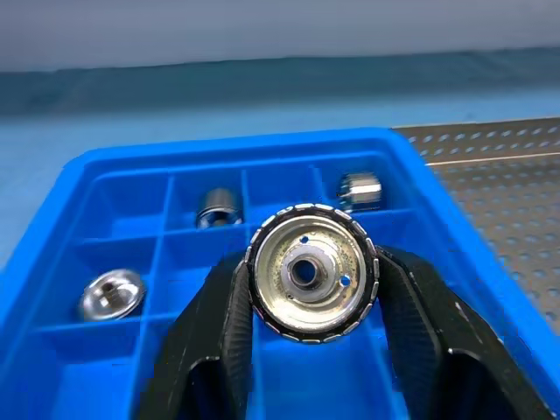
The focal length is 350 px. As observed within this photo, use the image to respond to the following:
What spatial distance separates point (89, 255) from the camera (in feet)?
0.634

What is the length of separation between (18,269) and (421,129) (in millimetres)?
297

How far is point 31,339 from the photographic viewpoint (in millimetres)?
150

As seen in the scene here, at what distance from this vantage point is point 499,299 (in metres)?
0.146

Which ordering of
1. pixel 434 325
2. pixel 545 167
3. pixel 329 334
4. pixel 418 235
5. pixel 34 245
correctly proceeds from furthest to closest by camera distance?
pixel 545 167 > pixel 418 235 > pixel 34 245 > pixel 329 334 > pixel 434 325

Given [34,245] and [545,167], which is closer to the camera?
[34,245]

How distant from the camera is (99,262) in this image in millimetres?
198

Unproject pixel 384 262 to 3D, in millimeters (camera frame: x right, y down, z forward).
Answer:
(27, 13, 90)

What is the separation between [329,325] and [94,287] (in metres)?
0.149

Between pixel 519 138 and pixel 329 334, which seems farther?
pixel 519 138

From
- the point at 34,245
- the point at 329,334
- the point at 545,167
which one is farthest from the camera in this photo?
the point at 545,167

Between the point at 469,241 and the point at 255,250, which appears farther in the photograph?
the point at 469,241

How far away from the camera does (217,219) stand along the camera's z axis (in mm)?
222

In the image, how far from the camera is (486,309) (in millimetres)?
150

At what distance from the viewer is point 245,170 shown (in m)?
0.232

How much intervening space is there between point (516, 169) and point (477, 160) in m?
0.035

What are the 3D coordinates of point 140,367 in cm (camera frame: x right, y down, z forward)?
(-5.7, 6.3, 14.1)

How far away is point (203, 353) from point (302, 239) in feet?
0.147

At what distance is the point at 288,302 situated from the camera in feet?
0.314

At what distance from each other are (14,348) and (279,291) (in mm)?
122

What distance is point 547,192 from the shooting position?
0.954ft

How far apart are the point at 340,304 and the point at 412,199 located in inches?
5.61

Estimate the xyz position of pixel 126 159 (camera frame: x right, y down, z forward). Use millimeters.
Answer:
(-97, -34, 217)
